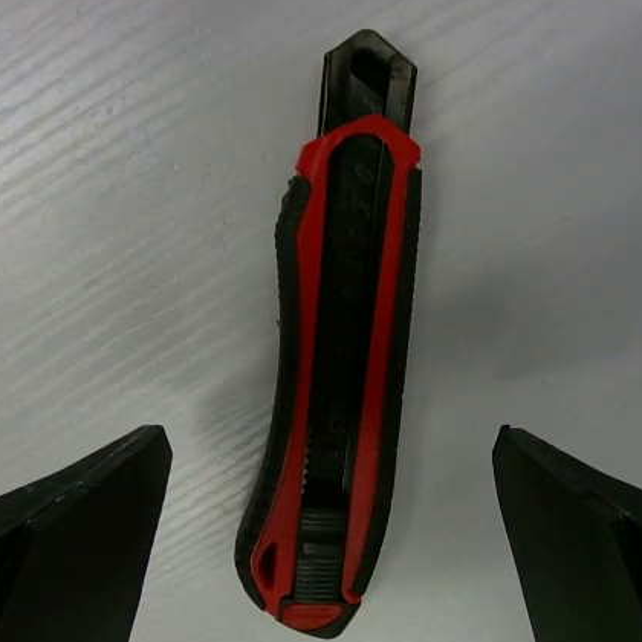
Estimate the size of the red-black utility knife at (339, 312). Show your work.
Real span ≈ 15.7 cm
Edges: (300, 630), (375, 32)
Span in pixels = √((375 - 300)² + (630 - 32)²) = 603 px
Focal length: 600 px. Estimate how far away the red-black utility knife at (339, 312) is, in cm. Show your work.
Depth = focal length × real span / span in pixels = 600 × 15.7 / 603 = 15.6 cm
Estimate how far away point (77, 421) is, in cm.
16.8
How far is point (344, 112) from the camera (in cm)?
13.1
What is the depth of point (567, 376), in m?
0.166
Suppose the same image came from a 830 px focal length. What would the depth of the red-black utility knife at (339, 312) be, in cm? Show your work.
Depth = focal length × real span / span in pixels = 830 × 15.7 / 603 = 21.6 cm
